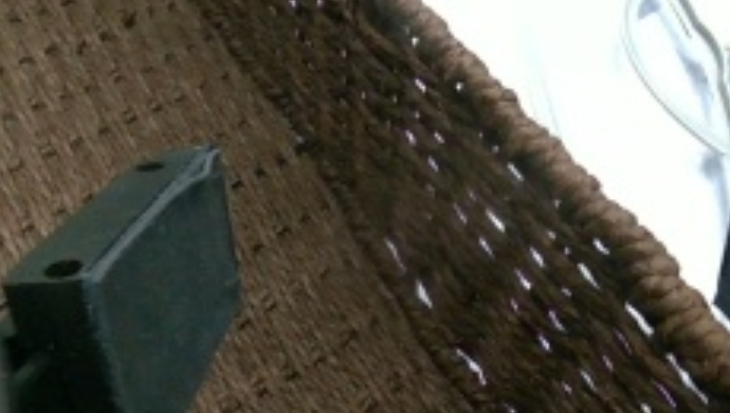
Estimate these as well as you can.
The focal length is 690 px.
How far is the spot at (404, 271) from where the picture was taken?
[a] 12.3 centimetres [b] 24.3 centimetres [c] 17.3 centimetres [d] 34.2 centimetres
[b]
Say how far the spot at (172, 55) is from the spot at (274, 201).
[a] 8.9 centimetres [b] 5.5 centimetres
[a]
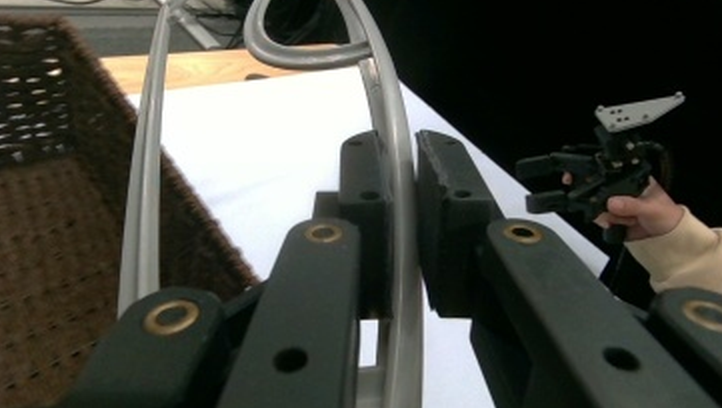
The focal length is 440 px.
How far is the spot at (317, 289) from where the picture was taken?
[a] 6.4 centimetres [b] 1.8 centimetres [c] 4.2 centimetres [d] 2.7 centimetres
[a]
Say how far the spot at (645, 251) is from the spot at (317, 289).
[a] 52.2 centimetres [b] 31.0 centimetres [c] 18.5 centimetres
[a]
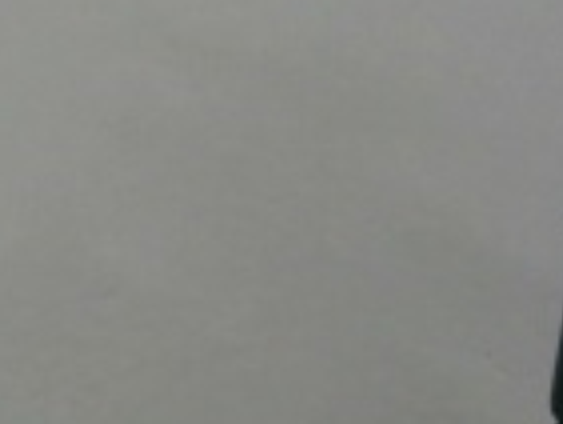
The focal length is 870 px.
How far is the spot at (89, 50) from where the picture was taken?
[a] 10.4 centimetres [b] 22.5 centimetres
[b]
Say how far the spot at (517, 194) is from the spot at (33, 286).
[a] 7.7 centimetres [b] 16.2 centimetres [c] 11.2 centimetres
[c]
